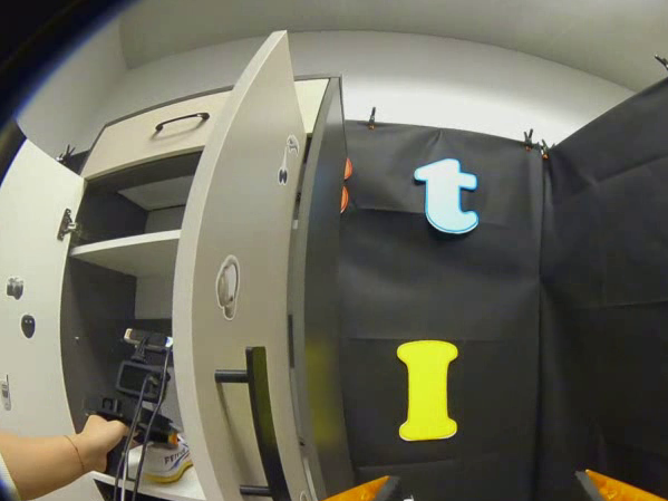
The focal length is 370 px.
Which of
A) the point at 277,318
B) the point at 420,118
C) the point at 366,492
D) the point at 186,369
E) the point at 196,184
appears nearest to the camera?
the point at 366,492

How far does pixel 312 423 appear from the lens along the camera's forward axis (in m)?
0.429

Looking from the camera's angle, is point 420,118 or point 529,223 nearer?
point 529,223

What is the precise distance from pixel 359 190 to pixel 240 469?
0.960 meters

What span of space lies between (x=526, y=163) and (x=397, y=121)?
1.626 ft

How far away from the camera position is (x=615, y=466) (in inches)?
19.24

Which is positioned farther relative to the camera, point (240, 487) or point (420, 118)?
point (420, 118)

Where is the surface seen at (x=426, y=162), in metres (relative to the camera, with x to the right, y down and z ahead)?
(0.280, -0.334, 1.130)

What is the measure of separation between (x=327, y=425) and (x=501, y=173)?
1.037 m

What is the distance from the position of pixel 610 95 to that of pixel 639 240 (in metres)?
1.407

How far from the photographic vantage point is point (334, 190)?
726mm

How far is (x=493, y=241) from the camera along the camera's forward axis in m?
1.041

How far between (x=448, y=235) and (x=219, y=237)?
2.955ft

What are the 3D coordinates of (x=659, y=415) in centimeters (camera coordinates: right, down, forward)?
(62.2, 36.3, 41.2)

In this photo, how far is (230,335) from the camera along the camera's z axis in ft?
0.892

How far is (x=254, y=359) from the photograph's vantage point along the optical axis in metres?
0.232

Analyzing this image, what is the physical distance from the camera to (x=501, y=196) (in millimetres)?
1086

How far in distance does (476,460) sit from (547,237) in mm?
860

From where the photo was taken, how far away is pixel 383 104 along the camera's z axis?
123.5 cm

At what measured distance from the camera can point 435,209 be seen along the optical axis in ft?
3.481

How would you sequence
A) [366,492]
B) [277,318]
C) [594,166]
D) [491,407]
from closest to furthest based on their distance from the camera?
[366,492] → [277,318] → [594,166] → [491,407]

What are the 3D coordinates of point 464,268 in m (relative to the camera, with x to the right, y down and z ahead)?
(0.390, 0.058, 1.023)

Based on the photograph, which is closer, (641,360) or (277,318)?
(277,318)
